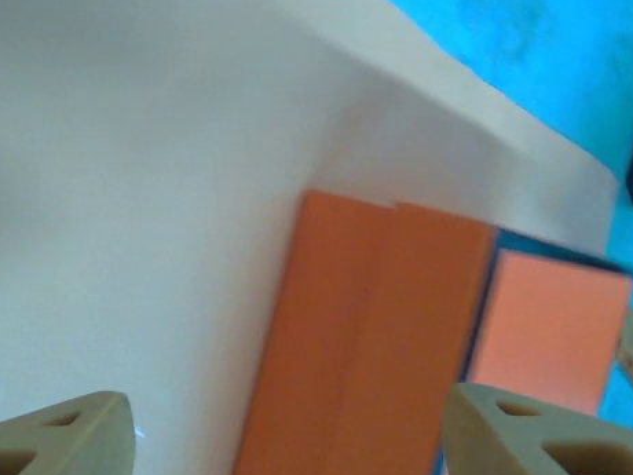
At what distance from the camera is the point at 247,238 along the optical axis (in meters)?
0.171

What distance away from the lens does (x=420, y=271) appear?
147 millimetres

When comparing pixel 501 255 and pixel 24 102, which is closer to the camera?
pixel 24 102

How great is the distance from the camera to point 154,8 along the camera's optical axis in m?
0.131

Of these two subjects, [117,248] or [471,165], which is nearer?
[117,248]

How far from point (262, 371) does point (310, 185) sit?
6.7 centimetres

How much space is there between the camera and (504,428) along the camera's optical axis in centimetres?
7.6

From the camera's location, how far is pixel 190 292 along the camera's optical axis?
15.9cm

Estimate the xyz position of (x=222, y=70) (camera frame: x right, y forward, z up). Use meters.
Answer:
(-0.027, 0.149, 0.047)

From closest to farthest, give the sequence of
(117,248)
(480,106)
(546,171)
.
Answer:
(117,248), (480,106), (546,171)

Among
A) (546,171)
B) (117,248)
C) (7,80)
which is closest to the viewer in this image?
(7,80)

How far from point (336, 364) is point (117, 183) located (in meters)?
0.083

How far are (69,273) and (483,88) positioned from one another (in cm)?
20.4

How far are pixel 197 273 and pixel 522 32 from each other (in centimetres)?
21.1

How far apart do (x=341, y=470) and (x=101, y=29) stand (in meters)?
0.135

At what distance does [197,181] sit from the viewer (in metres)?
0.152

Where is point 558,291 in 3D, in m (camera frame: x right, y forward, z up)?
(0.076, 0.176, -0.017)

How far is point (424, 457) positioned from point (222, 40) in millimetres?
124

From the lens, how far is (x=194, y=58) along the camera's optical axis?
14.2 cm

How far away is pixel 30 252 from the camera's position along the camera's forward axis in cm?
12.3

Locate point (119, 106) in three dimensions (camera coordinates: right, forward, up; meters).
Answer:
(-0.050, 0.130, 0.033)

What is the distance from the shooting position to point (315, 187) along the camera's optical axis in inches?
7.42

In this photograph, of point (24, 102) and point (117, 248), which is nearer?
point (24, 102)
